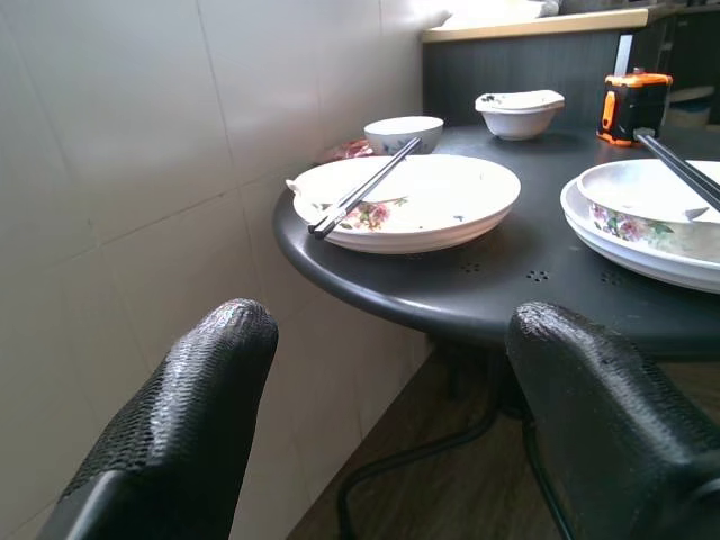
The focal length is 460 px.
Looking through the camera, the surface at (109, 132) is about 427 mm away.
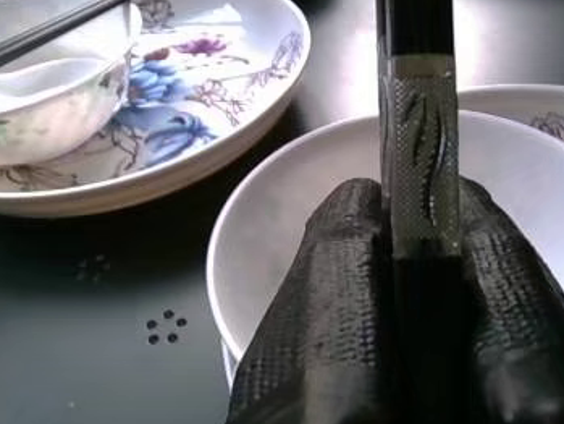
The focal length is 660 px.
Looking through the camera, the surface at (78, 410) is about 236 mm away.
